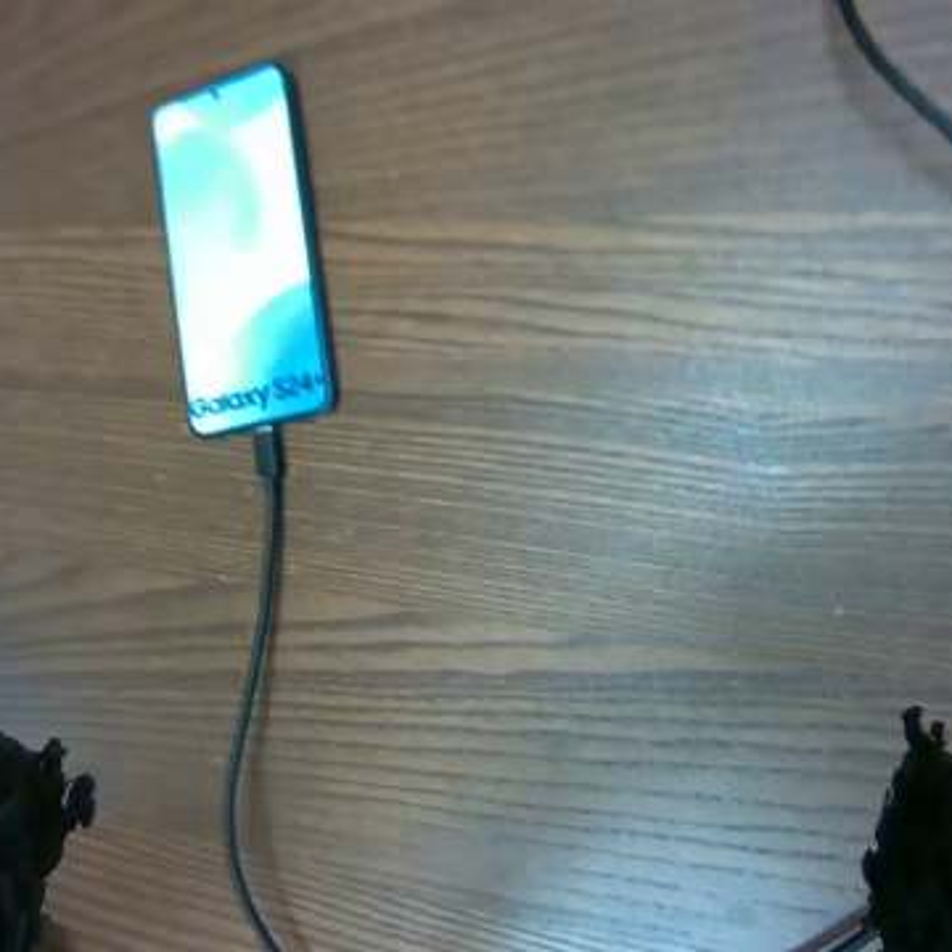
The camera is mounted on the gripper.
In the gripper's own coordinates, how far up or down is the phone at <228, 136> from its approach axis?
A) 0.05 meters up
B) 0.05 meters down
A
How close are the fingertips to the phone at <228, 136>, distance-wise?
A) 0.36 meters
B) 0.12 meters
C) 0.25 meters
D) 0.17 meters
A
